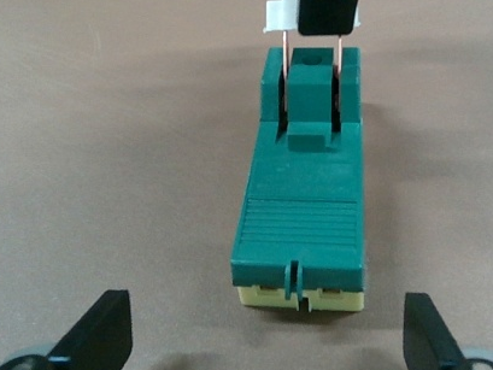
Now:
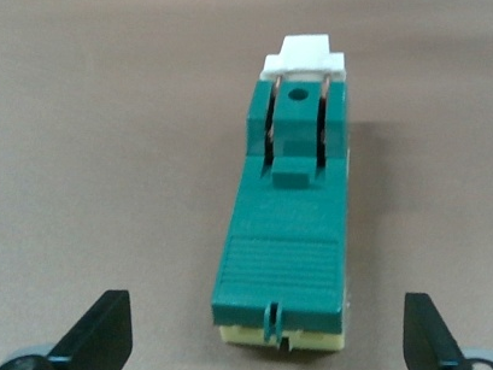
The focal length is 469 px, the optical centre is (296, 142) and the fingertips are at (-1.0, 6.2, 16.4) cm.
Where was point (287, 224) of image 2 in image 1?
[305, 186]
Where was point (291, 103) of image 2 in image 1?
[304, 68]
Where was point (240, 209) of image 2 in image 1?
[256, 172]
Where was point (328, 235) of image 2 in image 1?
[346, 195]
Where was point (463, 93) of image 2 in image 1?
[474, 63]
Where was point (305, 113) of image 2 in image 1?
[319, 78]
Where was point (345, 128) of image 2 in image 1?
[359, 93]
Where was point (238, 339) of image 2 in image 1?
[256, 301]
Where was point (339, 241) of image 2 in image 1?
[357, 201]
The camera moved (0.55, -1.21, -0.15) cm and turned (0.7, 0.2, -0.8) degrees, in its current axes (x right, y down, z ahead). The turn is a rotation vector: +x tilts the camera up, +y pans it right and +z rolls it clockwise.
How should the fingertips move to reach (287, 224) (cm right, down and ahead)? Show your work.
In image 1: (305, 186)
Lens distortion: small
Without the rotation = (305, 186) rotated by (-0.7, -0.2, 0.8) degrees = (303, 192)
Disparity in y = 192 - 224 = -32 px
Pixels from centre = 192 - 142 = 50 px
Depth = (focal length × move down - pixels from centre × move ahead) / disparity = (469 × (-1.21) - 50 × (-0.15)) / (-32) = (-567.49 - (-7.5)) / (-32) = -559.99 / (-32) = 17.5 cm
Right of the camera = (x - centre x) × depth / focal length = (287 - 296) × 17.5 / 469 = -0.3 cm
Down from the camera = (y - centre y) × depth / focal length = (224 - 142) × 17.5 / 469 = 3.1 cm
From the fingertips = (right, down, depth) - fingertips = (-0.3, 3.1, 17.5) - (-1.0, 6.2, 16.4) = (0.7, -3.1, 1.1) cm
Would the fingertips close on that exact spot? no
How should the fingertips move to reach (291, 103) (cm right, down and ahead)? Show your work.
In image 1: (304, 68)
Lens distortion: small
Without the rotation = (304, 68) rotated by (-0.7, -0.2, 0.8) degrees = (303, 74)
Disparity in y = 74 - 103 = -29 px
Pixels from centre = 74 - 142 = -68 px
Depth = (focal length × move down - pixels from centre × move ahead) / disparity = (469 × (-1.21) - (-68) × (-0.15)) / (-29) = (-567.49 - 10.2) / (-29) = -577.69 / (-29) = 19.9 cm
Right of the camera = (x - centre x) × depth / focal length = (291 - 296) × 19.9 / 469 = -0.2 cm
Down from the camera = (y - centre y) × depth / focal length = (103 - 142) × 19.9 / 469 = -1.7 cm
From the fingertips = (right, down, depth) - fingertips = (-0.2, -1.7, 19.9) - (-1.0, 6.2, 16.4) = (0.8, -7.9, 3.5) cm
Would the fingertips close on that exact spot? no
